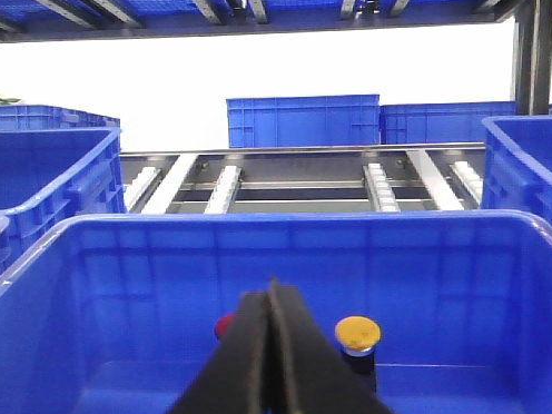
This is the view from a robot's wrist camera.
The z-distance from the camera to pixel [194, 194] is one hundred fifteen centimetres.
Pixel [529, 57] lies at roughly one hundred ninety-three centimetres from the camera.
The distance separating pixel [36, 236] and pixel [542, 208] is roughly fifty-three centimetres.
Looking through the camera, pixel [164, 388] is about fifty-three centimetres away.
